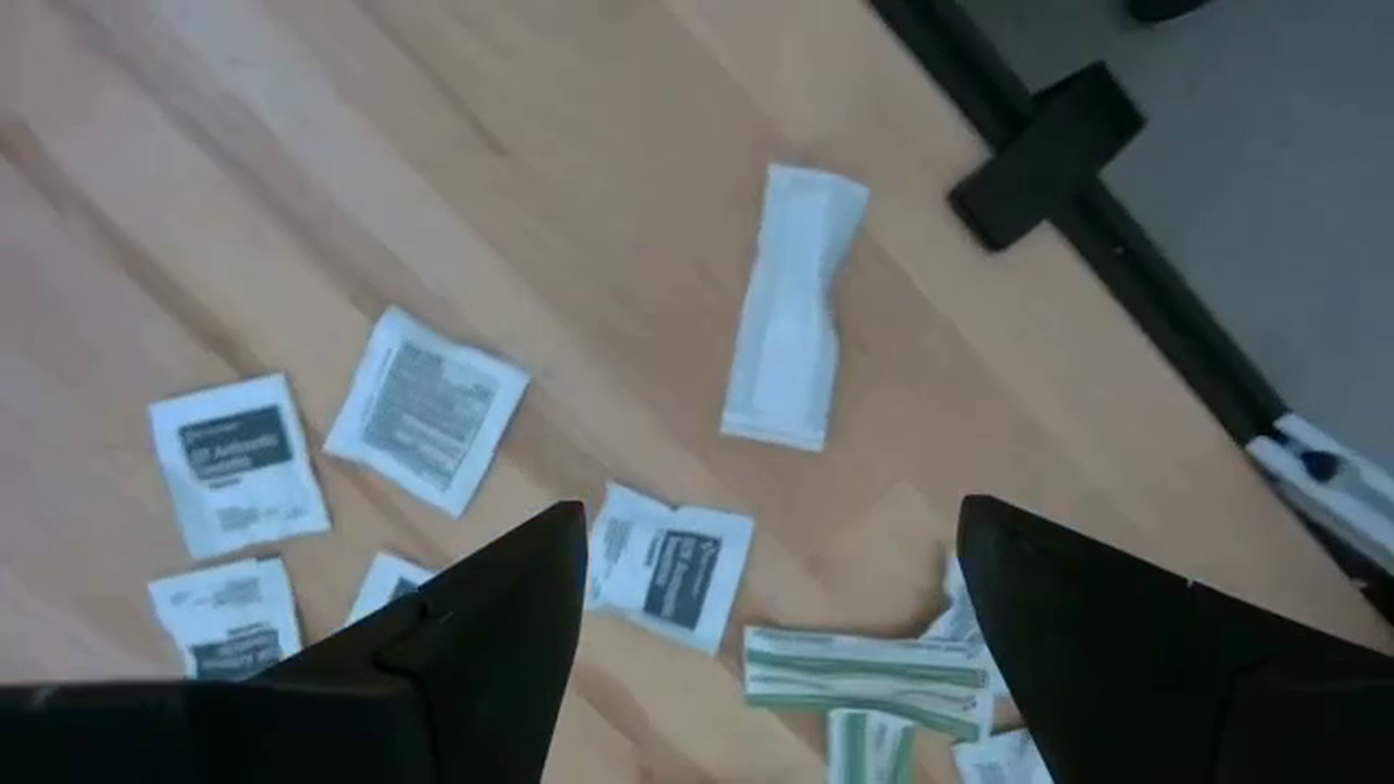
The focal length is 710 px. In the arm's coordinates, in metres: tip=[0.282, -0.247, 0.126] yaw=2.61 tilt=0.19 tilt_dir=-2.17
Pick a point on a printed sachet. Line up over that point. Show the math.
Printed sachet: pixel (674, 569)
Spot straight below the gripper: (730, 398)
Error right in the picture ≈ -0.019 m
Error up in the picture ≈ -0.060 m
Picture right, in the arm's axes = (cos(yaw), sin(yaw)) = (cos(2.61), sin(2.61)) = (-0.862, 0.507)
Picture up, in the arm's axes = (-sin(yaw), cos(yaw)) = (-0.507, -0.862)
Move = error right · picture right + error up · picture up = -0.019 · (-0.862, 0.507) + (-0.060) · (-0.507, -0.862) = (0.047, 0.042) m
Target = tip + move = (0.282, -0.247) + (0.047, 0.042) = (0.329, -0.205) m
Length of the move = √(0.047² + 0.042²) = 0.063 m
Already lined up (within 0.02 m)? 0.063 ≥ 0.02, so no
